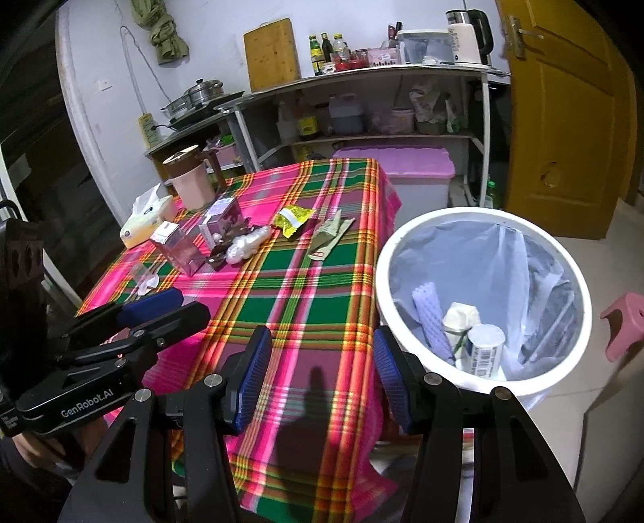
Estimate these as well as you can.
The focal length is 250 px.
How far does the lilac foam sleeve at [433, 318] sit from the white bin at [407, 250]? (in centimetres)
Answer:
9.5 cm or so.
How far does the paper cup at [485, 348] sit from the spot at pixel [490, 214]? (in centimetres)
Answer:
17.1 cm or so.
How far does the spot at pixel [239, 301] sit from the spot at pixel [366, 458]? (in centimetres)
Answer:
19.9 cm or so.
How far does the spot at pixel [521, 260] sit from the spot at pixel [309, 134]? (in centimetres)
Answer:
120.1 cm or so.
